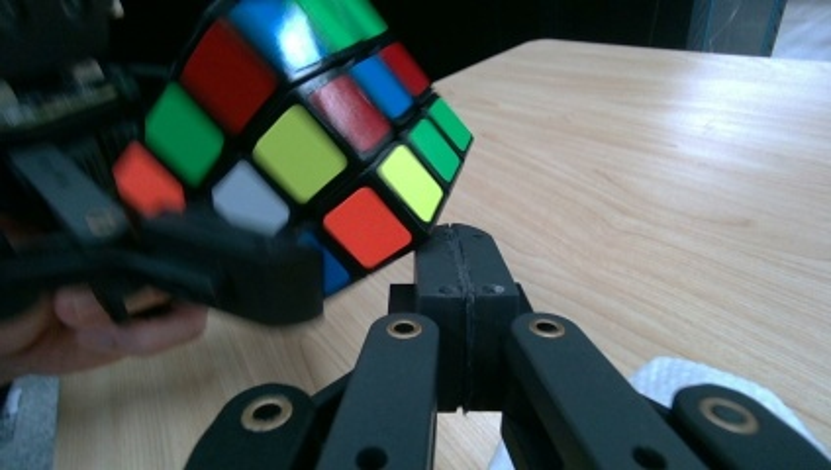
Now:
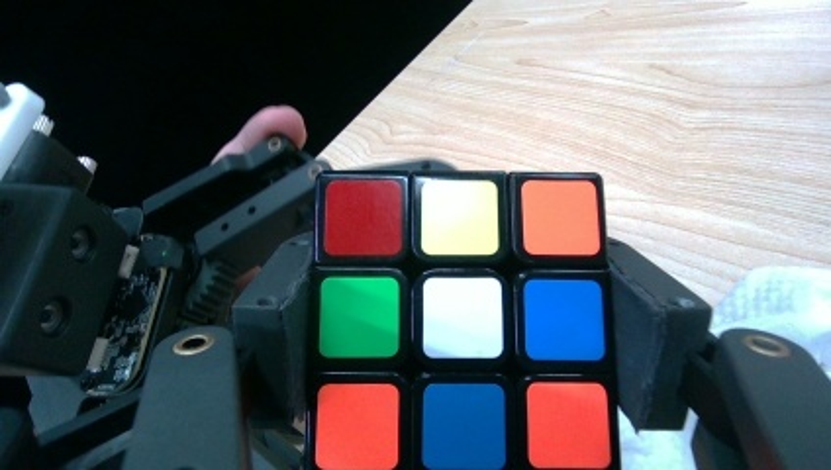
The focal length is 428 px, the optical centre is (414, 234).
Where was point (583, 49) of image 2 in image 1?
[541, 141]
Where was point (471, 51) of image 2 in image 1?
hidden
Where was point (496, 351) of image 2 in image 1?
hidden
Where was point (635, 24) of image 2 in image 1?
[589, 135]
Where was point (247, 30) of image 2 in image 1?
hidden
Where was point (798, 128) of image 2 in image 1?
[704, 253]
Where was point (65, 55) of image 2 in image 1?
out of view
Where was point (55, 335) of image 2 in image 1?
on the gripper
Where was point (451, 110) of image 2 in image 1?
hidden
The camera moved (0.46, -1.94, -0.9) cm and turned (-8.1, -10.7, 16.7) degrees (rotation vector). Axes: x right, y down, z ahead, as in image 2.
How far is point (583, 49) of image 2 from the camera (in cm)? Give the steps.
Same point in image 1: (541, 141)
Lens distortion: small
Corrected for the turn = (541, 141) rotated by (8.1, 10.7, -16.7) degrees = (595, 16)
Shift in y = 16 - 49 = -33 px
Pixels from centre = 16 - 234 = -218 px
Depth = (focal length * move down - pixels from centre * move ahead) / shift = (428 * (-1.94) - (-218) * (-0.9)) / (-33) = (-830.32 - 196.2) / (-33) = -1026.52 / (-33) = 31.1 cm
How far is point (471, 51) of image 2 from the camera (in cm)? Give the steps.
Same point in image 1: hidden, so can't triangulate
Estimated depth: about 42.1 cm
